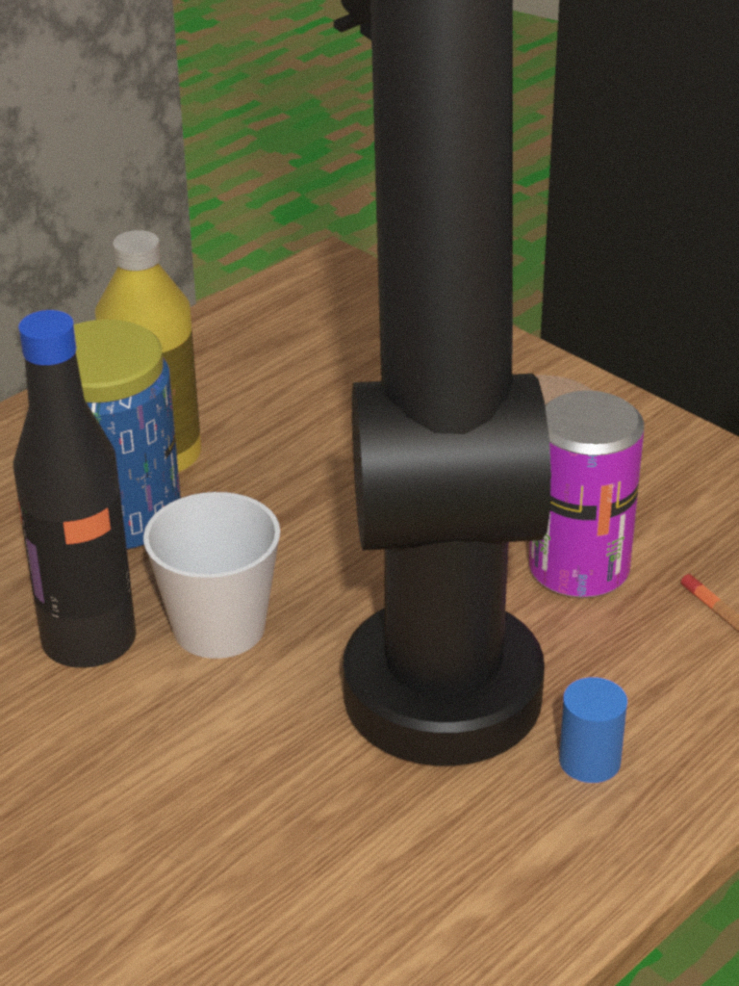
Depth estimate for the bottle at (70, 505), please. I'd estimate 41.9 inches.
Find the real distance, not the image one, between the point at (682, 14) and the can at (590, 494). About 24.3 inches.
how far is the cylinder at (593, 729) from the point at (232, 505) in real life roughly 10.8 inches
is the point at (682, 14) nearer to camera compared to the cup at (215, 547) No.
From this vantage point, how far off is the can at (590, 494)? Depth: 44.6 inches.
Check which of the point at (186, 473) and the point at (230, 265) is farther from the camera. The point at (230, 265) is deeper.
I'd like the distance from the camera to the cylinder at (593, 729). Around 40.7 inches.
Which one is closer up, the point at (484, 523) or the point at (594, 642)? The closer one is the point at (484, 523).
